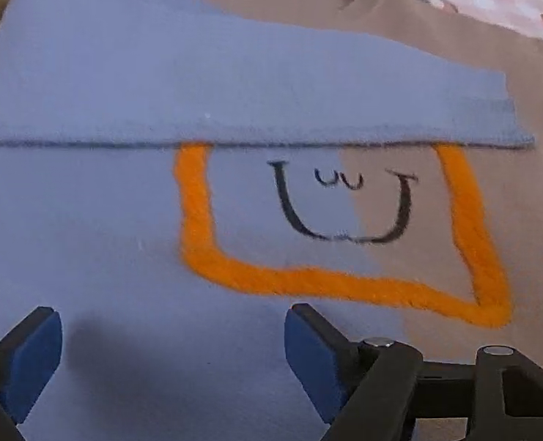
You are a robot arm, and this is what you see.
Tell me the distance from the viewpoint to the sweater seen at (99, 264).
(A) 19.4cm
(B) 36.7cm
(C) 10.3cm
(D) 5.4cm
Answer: (A) 19.4cm
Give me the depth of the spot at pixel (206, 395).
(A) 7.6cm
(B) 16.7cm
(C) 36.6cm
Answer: (B) 16.7cm
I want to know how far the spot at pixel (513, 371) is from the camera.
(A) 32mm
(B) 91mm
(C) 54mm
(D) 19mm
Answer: (B) 91mm
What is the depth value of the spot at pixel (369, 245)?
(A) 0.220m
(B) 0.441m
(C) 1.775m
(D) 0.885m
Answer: (A) 0.220m
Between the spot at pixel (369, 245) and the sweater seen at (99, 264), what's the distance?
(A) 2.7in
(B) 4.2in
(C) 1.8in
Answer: (B) 4.2in
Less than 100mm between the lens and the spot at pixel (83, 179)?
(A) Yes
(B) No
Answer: (B) No
